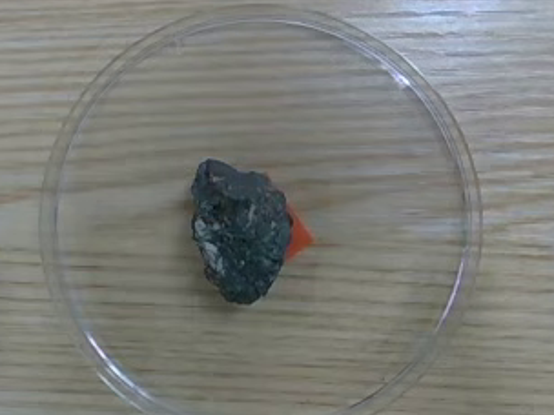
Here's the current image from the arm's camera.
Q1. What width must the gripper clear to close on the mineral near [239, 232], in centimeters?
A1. 2.0 centimeters

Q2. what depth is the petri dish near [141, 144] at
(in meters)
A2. 0.159 meters

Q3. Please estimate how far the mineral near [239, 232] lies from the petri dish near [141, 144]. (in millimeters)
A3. 33 millimeters

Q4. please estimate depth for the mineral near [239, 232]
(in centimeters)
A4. 14.2 centimeters

